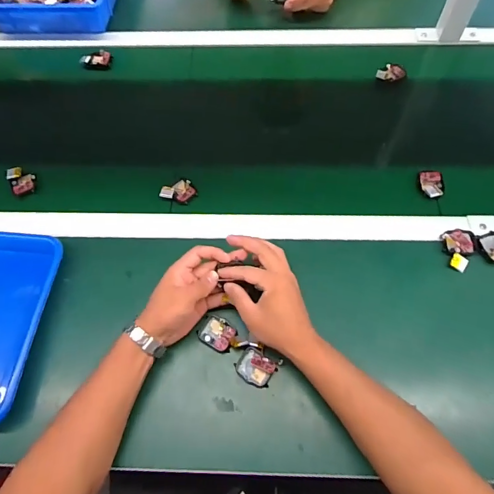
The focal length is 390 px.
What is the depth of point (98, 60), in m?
0.76
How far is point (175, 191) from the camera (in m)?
0.60
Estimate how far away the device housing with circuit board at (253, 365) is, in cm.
48.6
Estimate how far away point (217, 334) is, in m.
0.50
